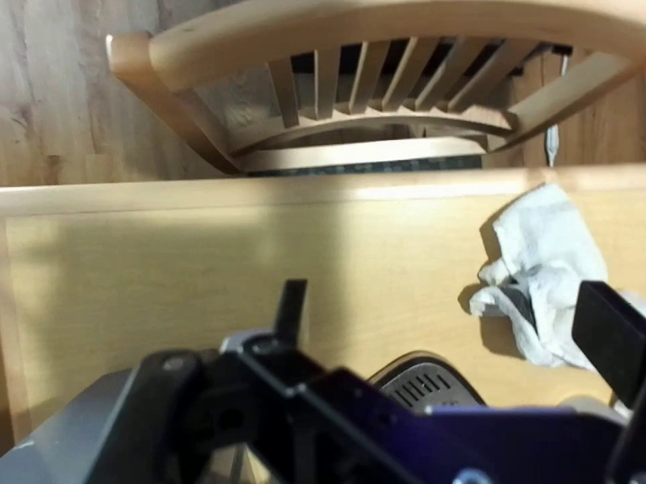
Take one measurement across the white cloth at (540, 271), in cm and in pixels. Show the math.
True span ≈ 17.2 cm
Edge pixels: (528, 360), (553, 184)
Span in the image = √((553 - 528)² + (360 - 184)²) = 178 px
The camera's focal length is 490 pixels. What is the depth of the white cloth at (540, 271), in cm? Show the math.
Depth = focal length · true span / span in the image = 490 · 17.2 / 178 = 47.3 cm
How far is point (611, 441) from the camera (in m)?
0.088
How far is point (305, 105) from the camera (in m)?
0.662
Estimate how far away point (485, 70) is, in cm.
53.2
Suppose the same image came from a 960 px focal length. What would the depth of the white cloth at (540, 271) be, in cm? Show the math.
Depth = focal length · true span / span in the image = 960 · 17.2 / 178 = 92.8 cm
